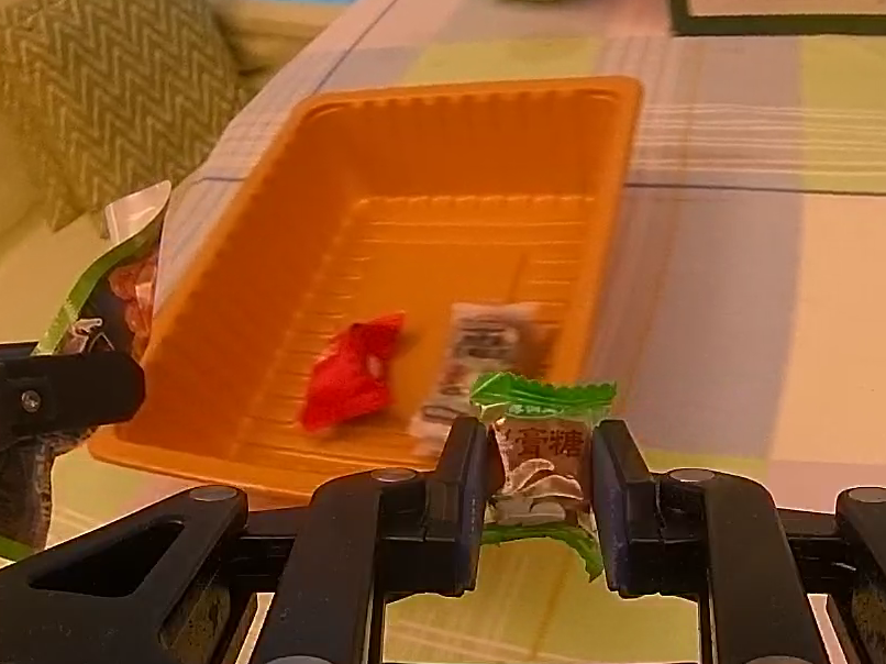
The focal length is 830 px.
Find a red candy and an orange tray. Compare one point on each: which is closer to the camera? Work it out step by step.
Red candy: at (347, 383), depth ≈ 37.6 cm
Orange tray: at (396, 199), depth ≈ 51.4 cm
Compare the depths: 37.6 < 51.4
Closer: red candy
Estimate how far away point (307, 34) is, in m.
1.271
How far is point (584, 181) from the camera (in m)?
0.474
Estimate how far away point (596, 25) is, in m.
0.632
